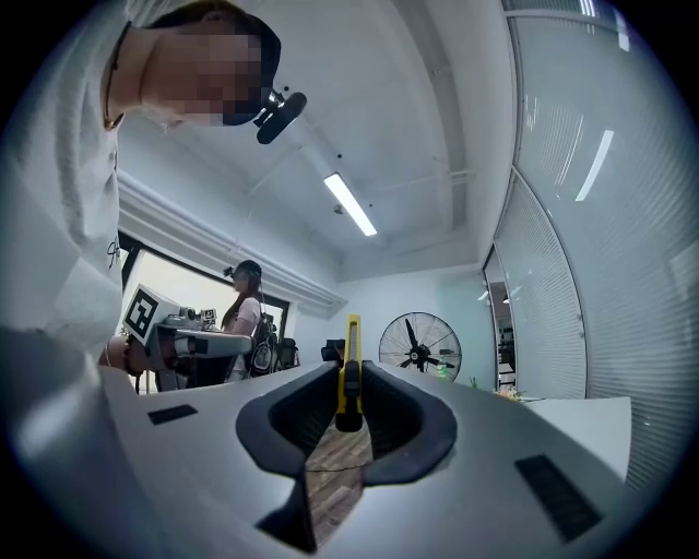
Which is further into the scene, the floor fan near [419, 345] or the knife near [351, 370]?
The floor fan
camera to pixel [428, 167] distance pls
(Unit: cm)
Roughly 209.5 centimetres
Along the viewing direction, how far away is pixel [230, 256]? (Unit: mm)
Roughly 1842 millimetres
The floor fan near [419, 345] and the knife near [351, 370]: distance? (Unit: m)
Roughly 1.546 metres
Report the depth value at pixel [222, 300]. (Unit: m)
Roughly 2.137 metres
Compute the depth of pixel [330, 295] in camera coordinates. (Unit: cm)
Roughly 335.6 centimetres
